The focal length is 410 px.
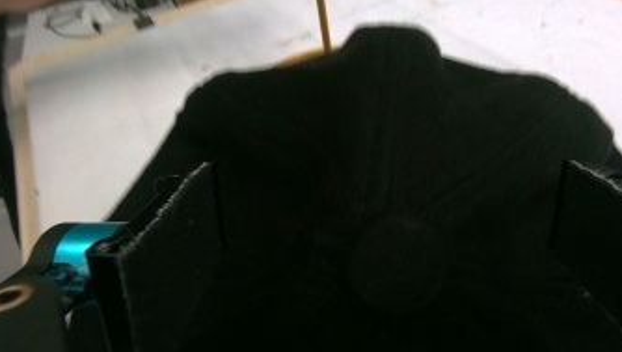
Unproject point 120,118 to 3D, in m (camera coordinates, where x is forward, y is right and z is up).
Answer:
(0.332, -0.150, 0.046)

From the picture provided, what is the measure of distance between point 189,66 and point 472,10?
0.274m

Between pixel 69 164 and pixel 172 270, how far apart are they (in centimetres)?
26.6

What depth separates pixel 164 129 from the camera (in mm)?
312

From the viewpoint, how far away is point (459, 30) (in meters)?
0.352

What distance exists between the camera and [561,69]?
0.288 meters

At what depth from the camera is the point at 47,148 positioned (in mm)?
318

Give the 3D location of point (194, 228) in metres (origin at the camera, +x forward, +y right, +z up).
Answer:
(0.087, -0.024, -0.011)

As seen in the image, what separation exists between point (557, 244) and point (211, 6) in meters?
0.470

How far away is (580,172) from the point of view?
0.274 feet

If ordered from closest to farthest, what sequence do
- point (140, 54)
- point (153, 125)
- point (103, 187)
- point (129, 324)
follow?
point (129, 324), point (103, 187), point (153, 125), point (140, 54)

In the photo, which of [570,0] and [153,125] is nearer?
[153,125]

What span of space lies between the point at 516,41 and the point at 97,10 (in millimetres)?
2333

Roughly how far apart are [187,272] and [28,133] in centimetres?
32.6

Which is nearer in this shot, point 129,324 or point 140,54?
point 129,324

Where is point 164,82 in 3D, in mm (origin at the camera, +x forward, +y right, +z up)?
(361, -126, 82)

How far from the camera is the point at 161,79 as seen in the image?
0.365 m

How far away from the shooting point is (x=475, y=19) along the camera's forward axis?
0.363m

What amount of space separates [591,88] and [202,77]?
308 mm

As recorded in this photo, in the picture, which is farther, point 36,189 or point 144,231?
point 36,189

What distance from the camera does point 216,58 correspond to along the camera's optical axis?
378mm

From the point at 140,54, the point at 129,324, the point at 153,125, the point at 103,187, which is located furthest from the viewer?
the point at 140,54

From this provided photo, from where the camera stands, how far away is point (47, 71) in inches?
16.19
